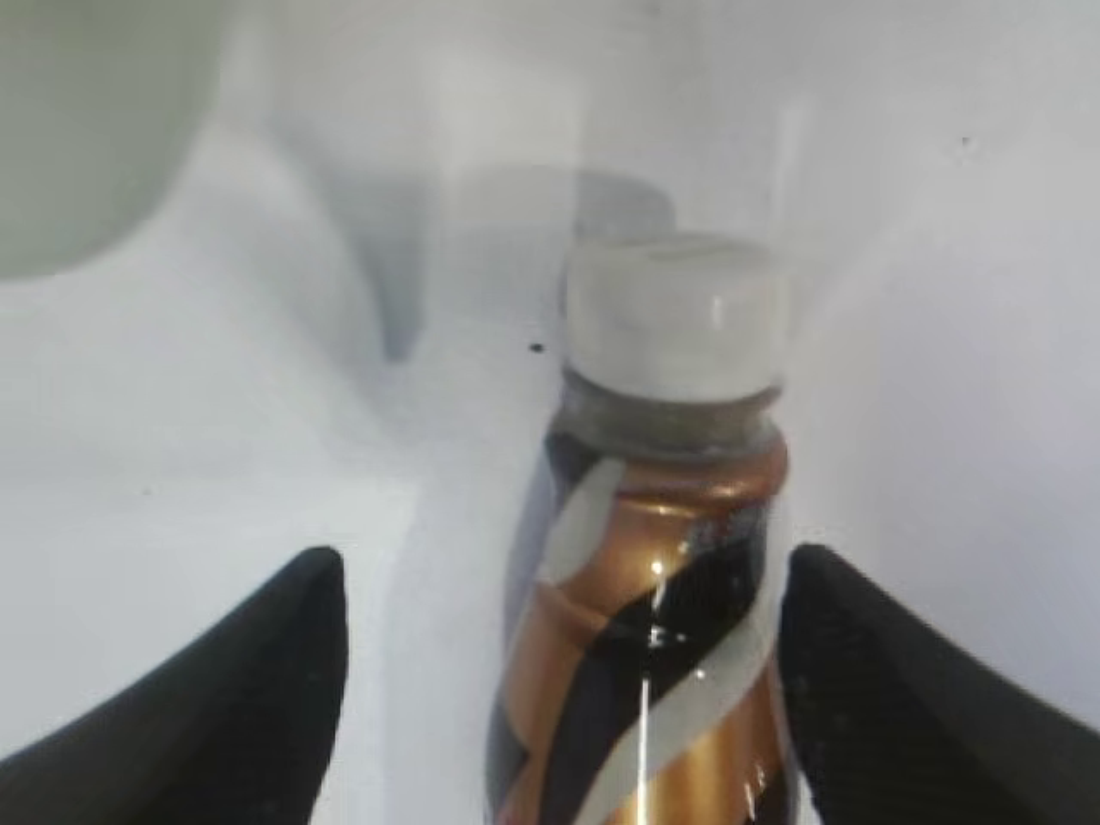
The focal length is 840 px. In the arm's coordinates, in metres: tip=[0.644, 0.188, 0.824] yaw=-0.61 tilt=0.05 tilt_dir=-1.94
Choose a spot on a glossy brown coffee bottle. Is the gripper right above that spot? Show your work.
Glossy brown coffee bottle: pixel (640, 714)
Going straight down, the gripper lands at: (565, 565)
Gap right in the picture ~ 0.012 m
Gap up in the picture ~ -0.019 m
Picture right, in the arm's axes = (cos(yaw), sin(yaw)) = (cos(-0.61), sin(-0.61)) = (0.820, -0.573)
Picture up, in the arm's axes = (-sin(yaw), cos(yaw)) = (0.573, 0.820)
Move = gap right * picture right + gap up * picture up = 0.012 * (0.820, -0.573) + (-0.019) * (0.573, 0.820) = (-0.001, -0.022) m
Goal = tip + move = (0.644, 0.188) + (-0.001, -0.022) = (0.643, 0.166) m
Distance to move = sqrt((-0.001)**2 + (-0.022)**2) = 0.022 m
Lined up (within 0.02 m)? 0.022 >= 0.02, so no
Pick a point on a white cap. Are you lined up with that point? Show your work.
White cap: pixel (678, 317)
Going straight down, the gripper lands at: (565, 565)
Gap right in the picture ~ 0.014 m
Gap up in the picture ~ 0.041 m
Picture right, in the arm's axes = (cos(yaw), sin(yaw)) = (cos(-0.61), sin(-0.61)) = (0.820, -0.573)
Picture up, in the arm's axes = (-sin(yaw), cos(yaw)) = (0.573, 0.820)
Move = gap right * picture right + gap up * picture up = 0.014 * (0.820, -0.573) + 0.041 * (0.573, 0.820) = (0.035, 0.026) m
Goal = tip + move = (0.644, 0.188) + (0.035, 0.026) = (0.679, 0.214) m
Distance to move = sqrt(0.035**2 + 0.026**2) = 0.044 m
Lined up (within 0.02 m)? 0.044 >= 0.02, so no
